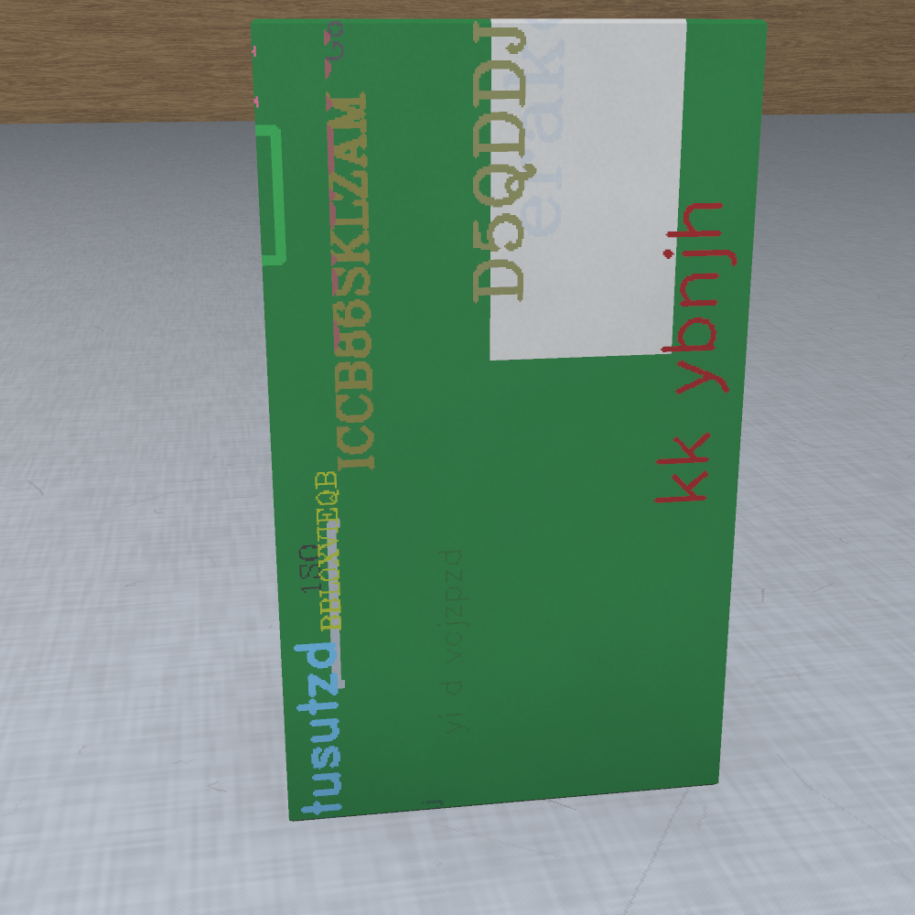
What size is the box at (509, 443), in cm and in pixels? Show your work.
True size ≈ 15.6 cm
Edges: (509, 19), (509, 801)
Size in pixels = 801 − 19 = 782 px
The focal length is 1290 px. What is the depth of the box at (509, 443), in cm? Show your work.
Depth = focal length × true size / size in pixels = 1290 × 15.6 / 782 = 25.7 cm
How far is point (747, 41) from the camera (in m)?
0.232
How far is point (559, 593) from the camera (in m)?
0.258
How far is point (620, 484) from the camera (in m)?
0.253
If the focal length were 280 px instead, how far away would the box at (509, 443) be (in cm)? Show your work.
Depth = focal length × true size / size in pixels = 280 × 15.6 / 782 = 5.6 cm
